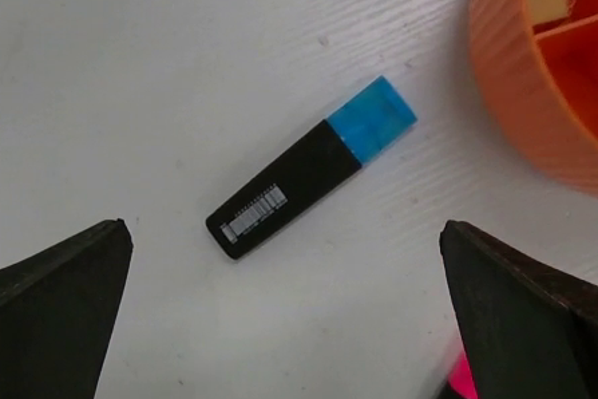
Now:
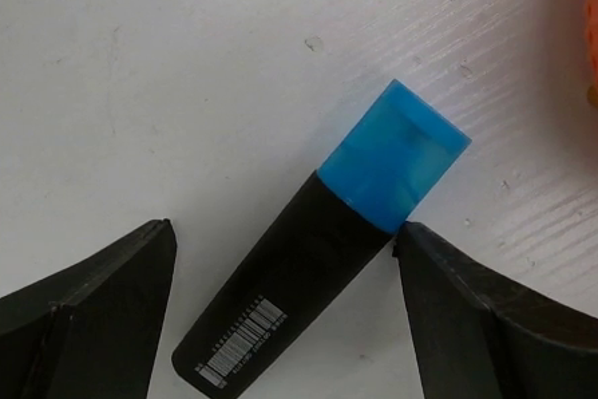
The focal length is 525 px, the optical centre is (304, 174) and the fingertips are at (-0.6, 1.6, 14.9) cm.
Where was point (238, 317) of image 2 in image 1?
[257, 196]
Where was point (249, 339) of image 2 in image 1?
[260, 211]
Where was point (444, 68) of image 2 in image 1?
[397, 64]
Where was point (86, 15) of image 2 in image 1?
[196, 9]
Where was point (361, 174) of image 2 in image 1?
[352, 124]
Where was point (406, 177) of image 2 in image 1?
[377, 132]
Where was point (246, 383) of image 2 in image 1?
[251, 247]
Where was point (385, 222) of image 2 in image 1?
[361, 155]
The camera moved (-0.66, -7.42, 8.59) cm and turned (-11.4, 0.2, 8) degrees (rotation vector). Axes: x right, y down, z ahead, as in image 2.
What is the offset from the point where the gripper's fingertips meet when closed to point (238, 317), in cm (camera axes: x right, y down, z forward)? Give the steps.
Same point in image 1: (257, 196)
Lens distortion: small
With the camera's turn undone = (257, 196) rotated by (11.4, -0.2, -8) degrees = (251, 98)
Parallax in y = 98 - 317 = -219 px
Pixels from centre = 98 - 174 = -76 px
Depth = (focal length × move down - pixels from centre × move ahead) / parallax = (525 × (-7.42) - (-76) × 8.59) / (-219) = (-3895.5 - (-652.84)) / (-219) = -3242.66 / (-219) = 14.8 cm
Right of the camera = (x - centre x) × depth / focal length = (238 - 304) × 14.8 / 525 = -1.9 cm
Down from the camera = (y - centre y) × depth / focal length = (317 - 174) × 14.8 / 525 = 4.0 cm
From the fingertips = (right, down, depth) - fingertips = (-1.9, 4.0, 14.8) - (-0.6, 1.6, 14.9) = (-1.3, 2.4, -0.1) cm
Between the fingers? maybe
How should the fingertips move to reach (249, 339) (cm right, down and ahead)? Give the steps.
Same point in image 1: (260, 211)
Lens distortion: small
With the camera's turn undone = (260, 211) rotated by (11.4, -0.2, -8) degrees = (256, 112)
Parallax in y = 112 - 339 = -227 px
Pixels from centre = 112 - 174 = -62 px
Depth = (focal length × move down - pixels from centre × move ahead) / parallax = (525 × (-7.42) - (-62) × 8.59) / (-227) = (-3895.5 - (-532.58)) / (-227) = -3362.92 / (-227) = 14.8 cm
Right of the camera = (x - centre x) × depth / focal length = (249 - 304) × 14.8 / 525 = -1.6 cm
Down from the camera = (y - centre y) × depth / focal length = (339 - 174) × 14.8 / 525 = 4.7 cm
From the fingertips = (right, down, depth) - fingertips = (-1.6, 4.7, 14.8) - (-0.6, 1.6, 14.9) = (-1.0, 3.1, -0.1) cm
Between the fingers? maybe
